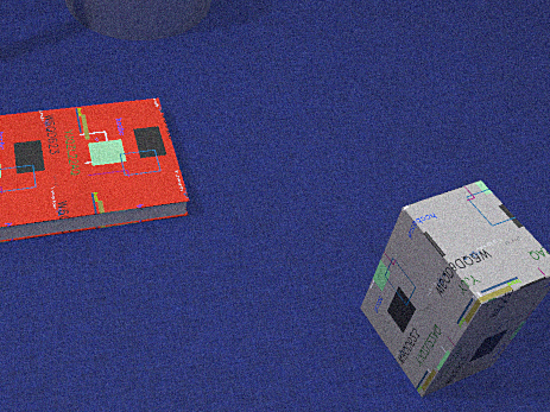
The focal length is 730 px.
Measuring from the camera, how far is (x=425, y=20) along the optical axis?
84.6 cm

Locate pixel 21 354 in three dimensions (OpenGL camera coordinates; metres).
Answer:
(-0.180, -0.106, -0.505)

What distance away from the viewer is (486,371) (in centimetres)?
55.5

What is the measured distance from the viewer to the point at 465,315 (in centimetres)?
45.9

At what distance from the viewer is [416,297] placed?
0.501 meters

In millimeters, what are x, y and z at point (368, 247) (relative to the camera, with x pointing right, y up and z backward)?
(77, -34, -616)

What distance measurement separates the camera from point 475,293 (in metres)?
0.445

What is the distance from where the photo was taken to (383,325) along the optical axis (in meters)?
0.551

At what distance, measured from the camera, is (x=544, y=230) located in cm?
65.6

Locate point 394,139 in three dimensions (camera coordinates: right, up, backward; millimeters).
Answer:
(113, 64, -708)

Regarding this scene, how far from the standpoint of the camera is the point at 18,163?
1.955 ft

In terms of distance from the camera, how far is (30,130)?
62.3 cm
